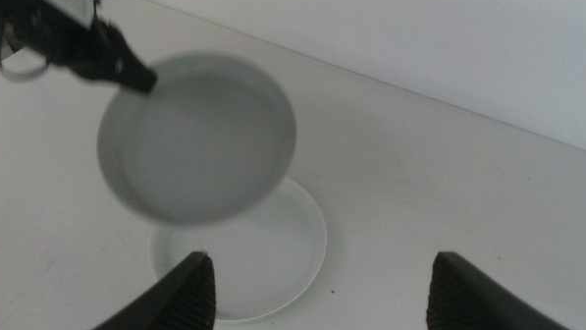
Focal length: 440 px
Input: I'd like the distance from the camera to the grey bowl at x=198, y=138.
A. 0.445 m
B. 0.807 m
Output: A.
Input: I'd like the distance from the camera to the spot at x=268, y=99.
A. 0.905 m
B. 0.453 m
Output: B.
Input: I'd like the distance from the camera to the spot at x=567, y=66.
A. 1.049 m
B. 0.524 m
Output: B.
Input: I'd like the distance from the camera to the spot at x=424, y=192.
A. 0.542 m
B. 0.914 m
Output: A.
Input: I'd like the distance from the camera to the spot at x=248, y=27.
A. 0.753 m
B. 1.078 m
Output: A.
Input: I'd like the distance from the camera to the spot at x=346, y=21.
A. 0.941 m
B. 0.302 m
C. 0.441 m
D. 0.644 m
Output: D.
